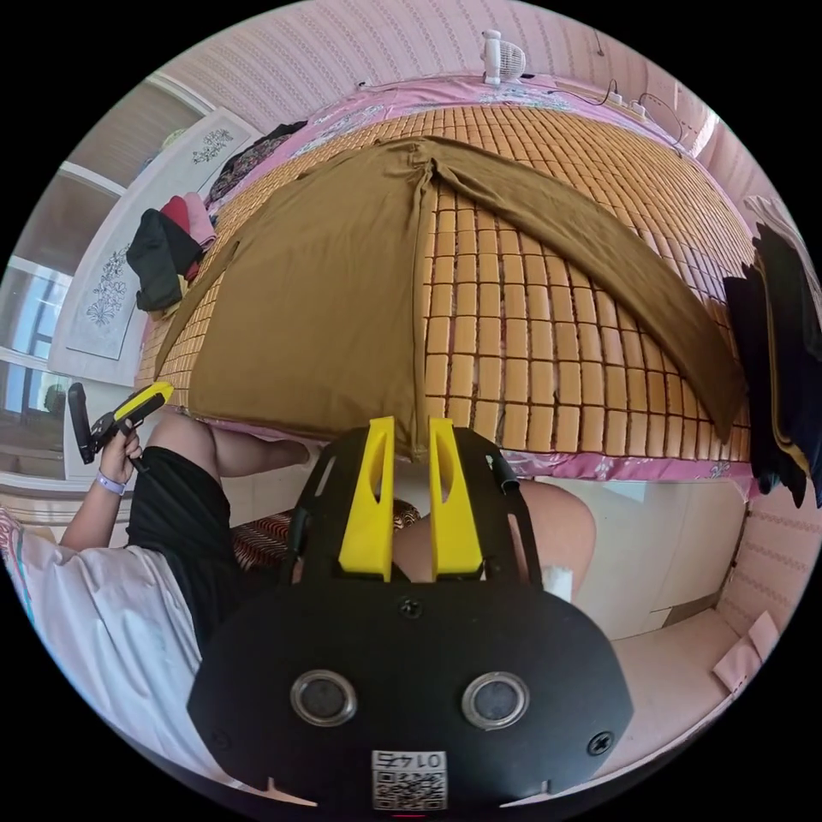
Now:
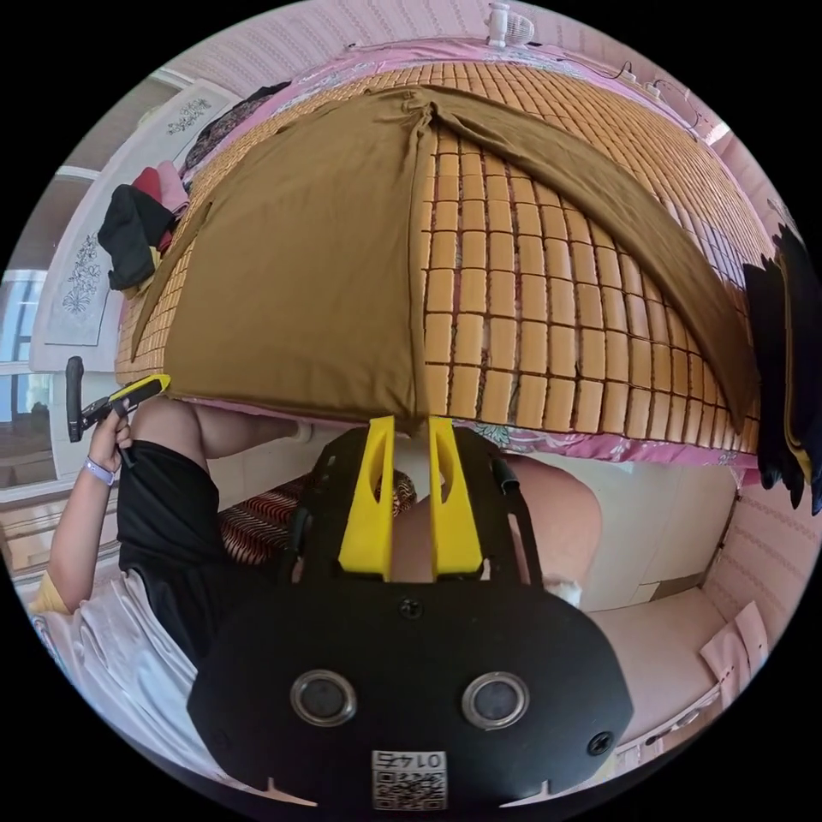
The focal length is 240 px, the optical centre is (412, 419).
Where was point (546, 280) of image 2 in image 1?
[527, 322]
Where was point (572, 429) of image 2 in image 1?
[553, 449]
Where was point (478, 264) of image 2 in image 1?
[469, 311]
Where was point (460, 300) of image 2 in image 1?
[454, 343]
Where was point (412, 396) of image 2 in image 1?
[414, 424]
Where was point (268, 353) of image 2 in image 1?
[292, 383]
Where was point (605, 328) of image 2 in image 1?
[581, 360]
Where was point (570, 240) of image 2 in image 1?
[550, 284]
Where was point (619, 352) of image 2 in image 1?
[594, 379]
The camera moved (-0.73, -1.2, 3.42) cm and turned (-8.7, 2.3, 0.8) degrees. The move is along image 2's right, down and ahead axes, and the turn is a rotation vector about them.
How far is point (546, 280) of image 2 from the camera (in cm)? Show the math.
Match in image 1: (527, 322)
Lens distortion: too large to triangulate
Depth by eye ≈ 15.8 cm
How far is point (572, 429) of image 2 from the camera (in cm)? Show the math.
Match in image 1: (553, 449)
Lens distortion: too large to triangulate
Depth by eye ≈ 16.1 cm
